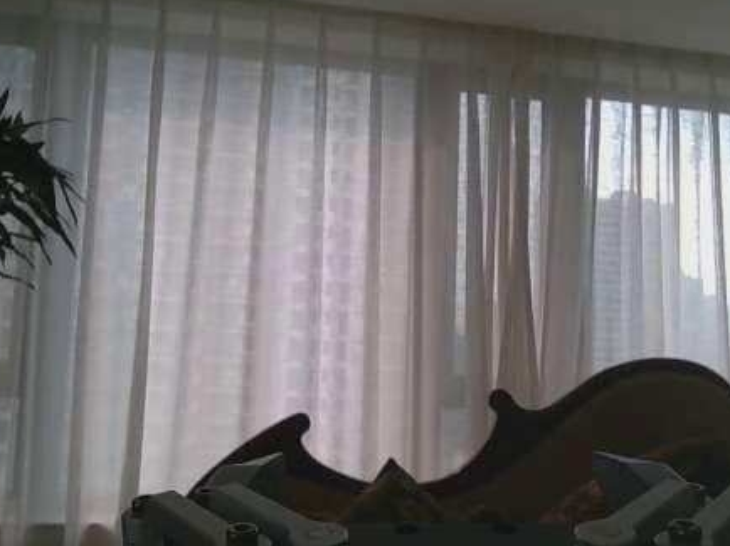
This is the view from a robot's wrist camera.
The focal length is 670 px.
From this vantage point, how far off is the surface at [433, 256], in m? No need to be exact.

It's about 2.44 metres away.

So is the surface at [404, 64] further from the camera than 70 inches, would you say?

yes

